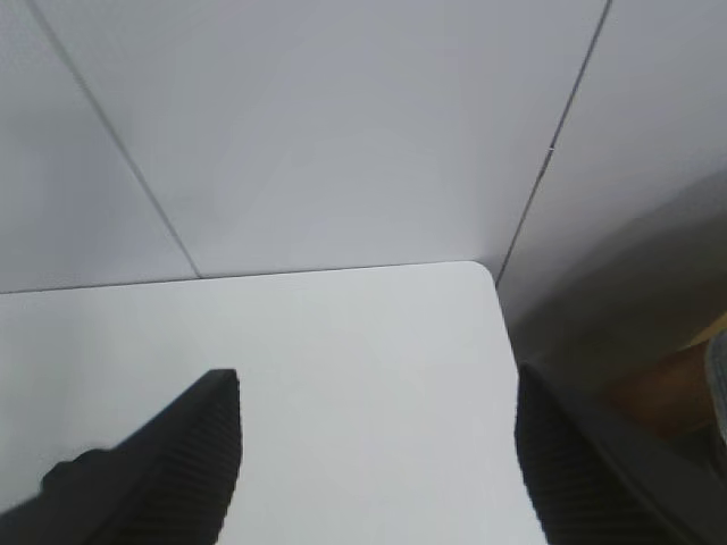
Prompt: What distance separates the spot at pixel (400, 516) from the camera?
[A] 32.8in
[B] 21.9in
Response: [B]

Prompt: What distance separates the spot at pixel (259, 224) from the camera?
[A] 37.3in
[B] 24.0in
[C] 15.5in
Response: [B]

Prompt: What distance separates the spot at pixel (600, 166) from the camera?
[A] 22.6in
[B] 5.4in
[C] 11.1in
[D] 46.1in
Response: [A]

Prompt: What distance separates the spot at pixel (385, 362) from the camera?
[A] 12.2in
[B] 25.5in
[C] 53.0in
[D] 5.9in
Response: [B]

Prompt: What distance separates the spot at pixel (541, 223) from the camera?
[A] 38.0in
[B] 56.4in
[C] 25.7in
Response: [C]

